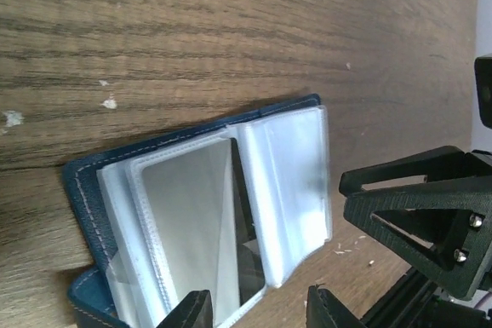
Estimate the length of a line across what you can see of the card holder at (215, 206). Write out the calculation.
Actual size ≈ 9.9 cm
Edges: (177, 131), (230, 325)
Apparent size = √((230 - 177)² + (325 - 131)²) = 201 px
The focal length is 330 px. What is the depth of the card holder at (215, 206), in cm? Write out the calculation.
Depth = focal length × actual size / apparent size = 330 × 9.9 / 201 = 16.3 cm
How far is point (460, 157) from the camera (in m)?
0.21
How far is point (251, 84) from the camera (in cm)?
18.5
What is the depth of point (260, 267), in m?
0.18
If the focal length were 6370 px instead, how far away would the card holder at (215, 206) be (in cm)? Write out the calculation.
Depth = focal length × actual size / apparent size = 6370 × 9.9 / 201 = 313.7 cm
